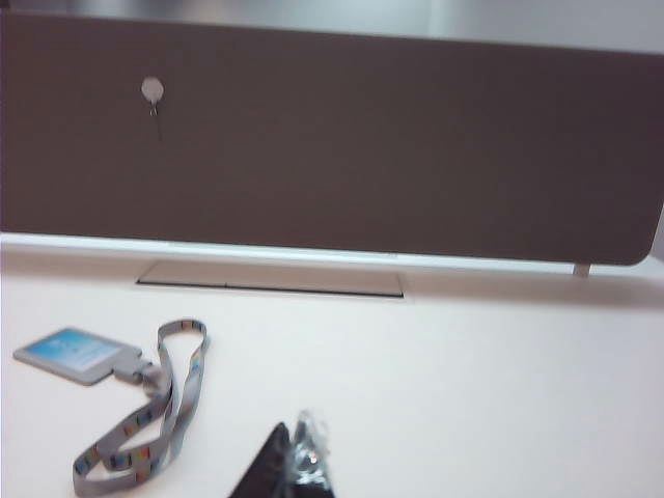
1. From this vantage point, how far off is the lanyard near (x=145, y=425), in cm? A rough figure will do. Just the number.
38
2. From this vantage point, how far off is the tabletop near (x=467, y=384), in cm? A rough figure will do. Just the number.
47
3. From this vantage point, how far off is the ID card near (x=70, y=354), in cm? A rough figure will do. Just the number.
47
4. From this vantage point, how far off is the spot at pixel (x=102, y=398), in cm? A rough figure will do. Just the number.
41
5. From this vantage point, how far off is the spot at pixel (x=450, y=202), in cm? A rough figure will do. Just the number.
73
